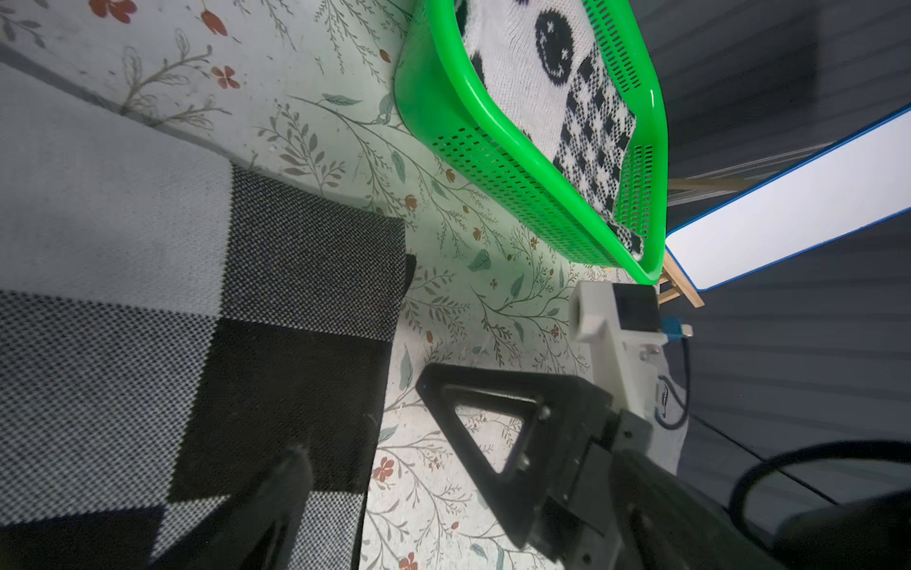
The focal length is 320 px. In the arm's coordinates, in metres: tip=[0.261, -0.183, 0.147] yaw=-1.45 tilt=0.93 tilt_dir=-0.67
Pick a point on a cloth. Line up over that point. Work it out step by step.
Cloth: pixel (529, 42)
Where the gripper would land: (317, 403)
Offset right in the image ≈ 0.157 m
Offset up in the image ≈ 0.276 m
Image right, in the arm's axes = (cos(yaw), sin(yaw)) = (cos(-1.45), sin(-1.45)) = (0.121, -0.993)
Image up, in the arm's axes = (-sin(yaw), cos(yaw)) = (0.993, 0.121)
Move = offset right · image right + offset up · image up = 0.157 · (0.121, -0.993) + 0.276 · (0.993, 0.121) = (0.293, -0.123) m
Goal = tip + move = (0.261, -0.183) + (0.293, -0.123) = (0.554, -0.306) m
Distance to move = √(0.293² + (-0.123)²) = 0.318 m
Lined up already (within 0.02 m)? 0.318 ≥ 0.02, so no
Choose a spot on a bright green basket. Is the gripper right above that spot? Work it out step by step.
Bright green basket: pixel (450, 113)
Where the gripper would land: (317, 403)
Offset right in the image ≈ 0.062 m
Offset up in the image ≈ 0.168 m
Image right, in the arm's axes = (cos(yaw), sin(yaw)) = (cos(-1.45), sin(-1.45)) = (0.121, -0.993)
Image up, in the arm's axes = (-sin(yaw), cos(yaw)) = (0.993, 0.121)
Move = offset right · image right + offset up · image up = 0.062 · (0.121, -0.993) + 0.168 · (0.993, 0.121) = (0.174, -0.041) m
Goal = tip + move = (0.261, -0.183) + (0.174, -0.041) = (0.435, -0.224) m
Distance to move = √(0.174² + (-0.041)²) = 0.179 m
Lined up (within 0.02 m)? 0.179 ≥ 0.02, so no
